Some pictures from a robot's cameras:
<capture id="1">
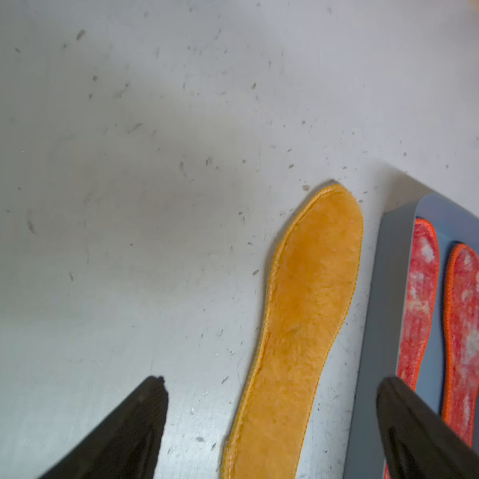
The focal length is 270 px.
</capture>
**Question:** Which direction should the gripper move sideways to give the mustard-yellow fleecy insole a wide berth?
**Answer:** left

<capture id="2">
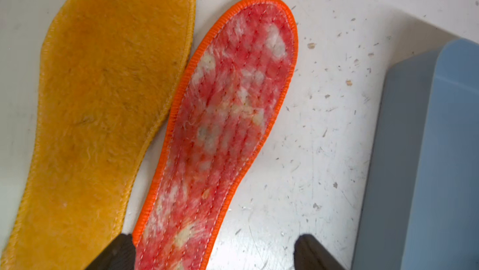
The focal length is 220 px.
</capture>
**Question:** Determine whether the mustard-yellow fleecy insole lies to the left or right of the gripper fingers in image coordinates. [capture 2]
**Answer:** left

